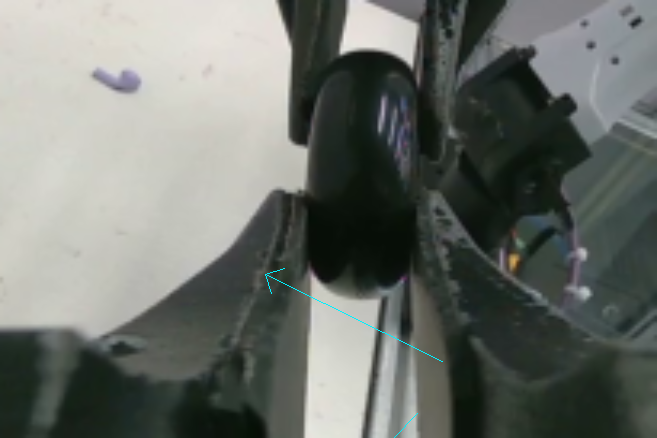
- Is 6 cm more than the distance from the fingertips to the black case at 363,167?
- Yes.
